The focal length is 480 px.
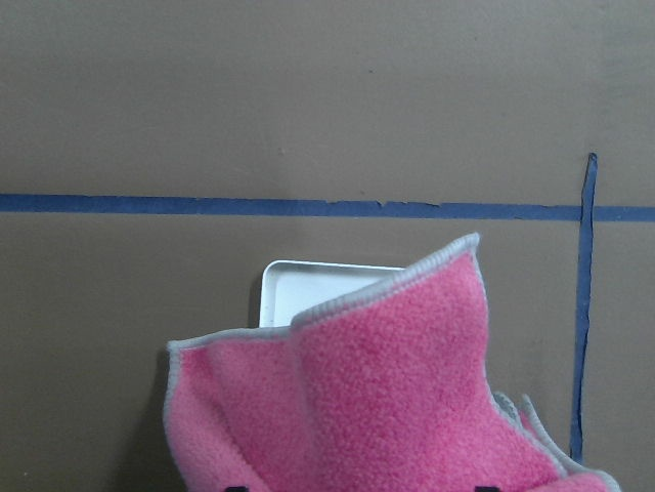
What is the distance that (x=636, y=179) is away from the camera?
305mm

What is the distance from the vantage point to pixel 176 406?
0.718 feet

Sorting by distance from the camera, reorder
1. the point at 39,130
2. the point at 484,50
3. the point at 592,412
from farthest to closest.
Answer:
the point at 592,412 → the point at 484,50 → the point at 39,130

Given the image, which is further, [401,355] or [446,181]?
[446,181]

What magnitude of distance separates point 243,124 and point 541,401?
0.835 ft

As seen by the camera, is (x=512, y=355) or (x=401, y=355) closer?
(x=401, y=355)

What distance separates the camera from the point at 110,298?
271 mm

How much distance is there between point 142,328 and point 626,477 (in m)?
0.329

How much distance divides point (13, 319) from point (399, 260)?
0.223 meters

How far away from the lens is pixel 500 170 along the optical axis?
293mm

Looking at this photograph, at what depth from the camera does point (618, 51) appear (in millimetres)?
298

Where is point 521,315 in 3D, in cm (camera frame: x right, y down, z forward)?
(12.2, 4.2, 30.2)

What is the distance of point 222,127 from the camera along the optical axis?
272mm

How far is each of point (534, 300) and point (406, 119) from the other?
14.0 cm

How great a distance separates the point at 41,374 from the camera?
0.881 ft

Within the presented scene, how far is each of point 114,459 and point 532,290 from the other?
273 millimetres

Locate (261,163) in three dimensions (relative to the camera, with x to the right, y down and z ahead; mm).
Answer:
(-39, -49, 276)

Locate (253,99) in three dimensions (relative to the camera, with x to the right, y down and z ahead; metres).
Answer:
(-0.043, -0.085, 0.273)

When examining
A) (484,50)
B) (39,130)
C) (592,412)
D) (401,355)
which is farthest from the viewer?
(592,412)

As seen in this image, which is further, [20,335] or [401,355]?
[20,335]

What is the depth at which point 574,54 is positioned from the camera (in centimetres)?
29.4

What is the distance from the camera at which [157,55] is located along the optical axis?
0.871 ft

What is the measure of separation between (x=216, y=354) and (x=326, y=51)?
180 millimetres
